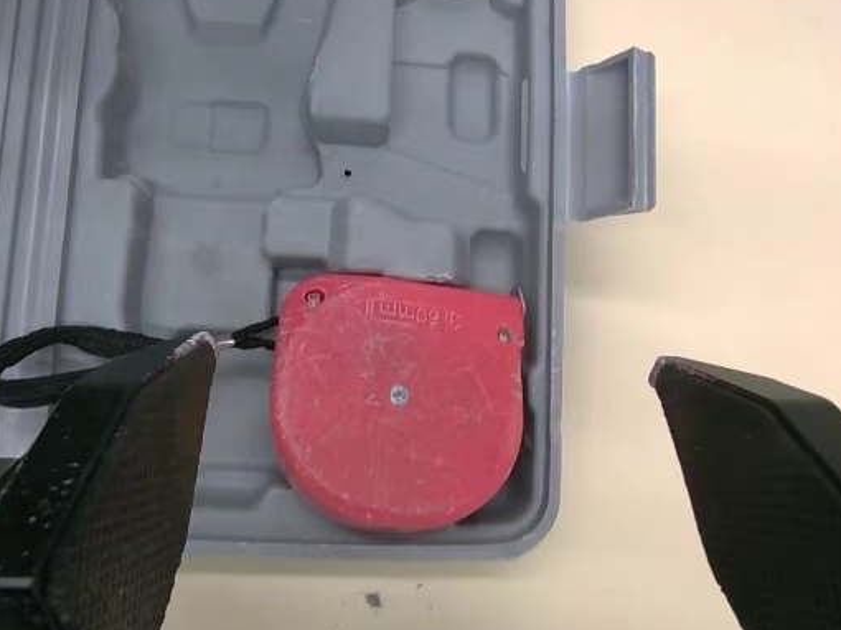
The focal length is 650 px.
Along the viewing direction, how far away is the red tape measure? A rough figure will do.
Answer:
~14 centimeters
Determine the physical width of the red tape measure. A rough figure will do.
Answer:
~6 centimeters
